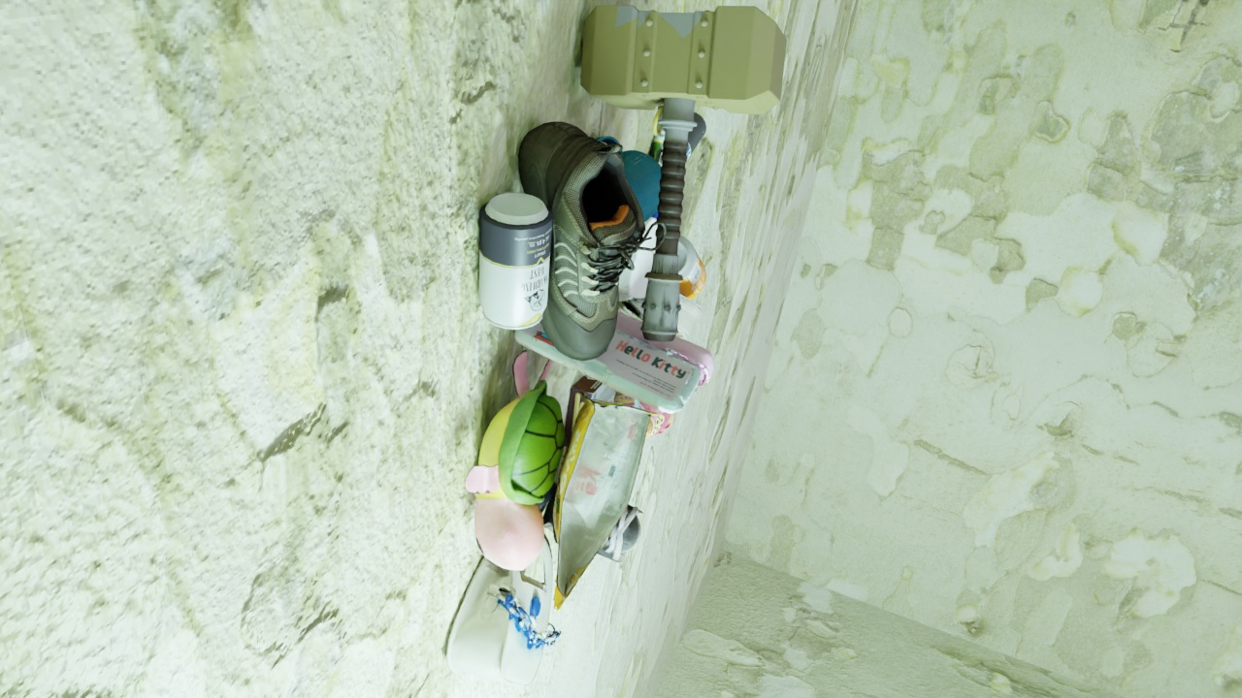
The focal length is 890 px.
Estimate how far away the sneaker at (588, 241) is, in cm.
84.5
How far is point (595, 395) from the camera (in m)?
1.25
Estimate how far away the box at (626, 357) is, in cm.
97.4
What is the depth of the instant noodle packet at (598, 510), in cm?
95.8
